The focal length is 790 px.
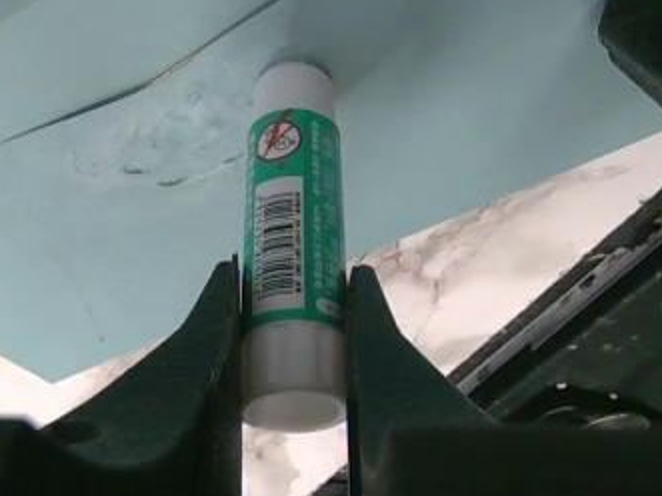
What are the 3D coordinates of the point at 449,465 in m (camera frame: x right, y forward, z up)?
(0.005, 0.035, -0.010)

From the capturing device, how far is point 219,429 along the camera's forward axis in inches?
3.35

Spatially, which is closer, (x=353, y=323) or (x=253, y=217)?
(x=353, y=323)

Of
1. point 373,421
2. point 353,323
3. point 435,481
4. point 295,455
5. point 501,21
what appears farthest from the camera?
point 295,455

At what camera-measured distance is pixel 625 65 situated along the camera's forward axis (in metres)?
0.15

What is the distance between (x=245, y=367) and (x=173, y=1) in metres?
0.09

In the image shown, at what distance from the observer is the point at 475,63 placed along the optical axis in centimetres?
17.2

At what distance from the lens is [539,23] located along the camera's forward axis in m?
0.17

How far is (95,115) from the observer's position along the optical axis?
0.18 m

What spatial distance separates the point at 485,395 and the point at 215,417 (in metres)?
0.24

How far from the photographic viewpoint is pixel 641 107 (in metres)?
0.19

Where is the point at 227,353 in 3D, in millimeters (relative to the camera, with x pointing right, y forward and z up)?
(-14, 104, -14)

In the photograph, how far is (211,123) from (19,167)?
49mm

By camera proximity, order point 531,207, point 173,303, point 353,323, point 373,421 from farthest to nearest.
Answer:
point 173,303, point 531,207, point 353,323, point 373,421

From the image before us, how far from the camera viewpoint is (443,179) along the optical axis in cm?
20.2

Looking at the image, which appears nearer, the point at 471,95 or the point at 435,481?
the point at 435,481

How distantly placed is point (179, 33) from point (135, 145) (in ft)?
0.12

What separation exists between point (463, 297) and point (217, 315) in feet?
0.47

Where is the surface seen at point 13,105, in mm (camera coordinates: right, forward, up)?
(-71, 173, 32)

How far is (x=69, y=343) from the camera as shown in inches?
9.94

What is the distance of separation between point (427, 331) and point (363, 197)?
7.5 centimetres

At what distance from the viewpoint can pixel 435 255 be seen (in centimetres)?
23.0
